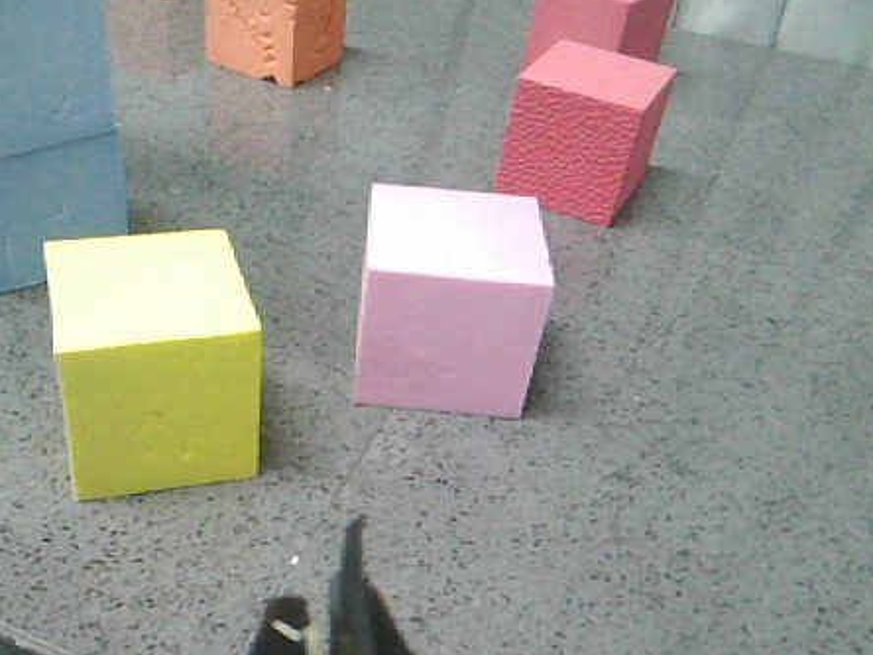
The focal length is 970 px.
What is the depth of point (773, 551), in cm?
31.6
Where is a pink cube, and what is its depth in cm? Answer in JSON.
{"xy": [457, 266], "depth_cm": 32.5}
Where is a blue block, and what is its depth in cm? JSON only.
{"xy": [2, 30], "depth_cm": 33.6}
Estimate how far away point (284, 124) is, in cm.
54.0
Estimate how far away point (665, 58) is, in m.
0.65
